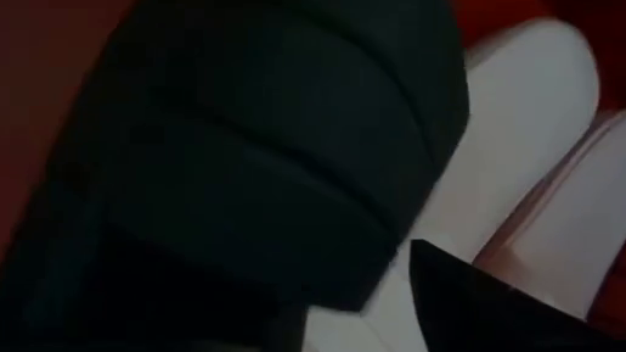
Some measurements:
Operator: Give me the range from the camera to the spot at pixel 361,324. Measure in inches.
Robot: Around 5.6 inches.
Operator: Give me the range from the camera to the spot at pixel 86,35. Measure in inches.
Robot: Around 5.5 inches.
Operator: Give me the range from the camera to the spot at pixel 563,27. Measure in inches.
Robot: Around 6.9 inches.
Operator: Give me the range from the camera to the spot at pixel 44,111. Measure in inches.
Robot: Around 5.5 inches.
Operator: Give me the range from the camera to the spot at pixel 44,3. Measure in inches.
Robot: Around 5.4 inches.
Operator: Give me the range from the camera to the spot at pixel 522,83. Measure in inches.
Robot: Around 6.6 inches.
